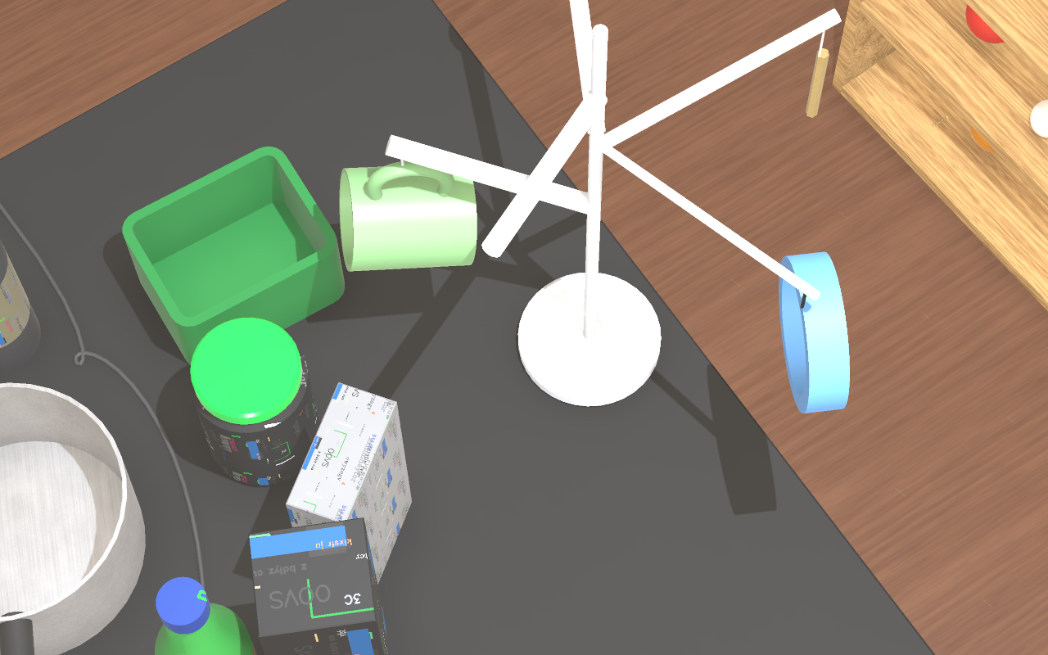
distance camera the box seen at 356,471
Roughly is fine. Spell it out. five feet
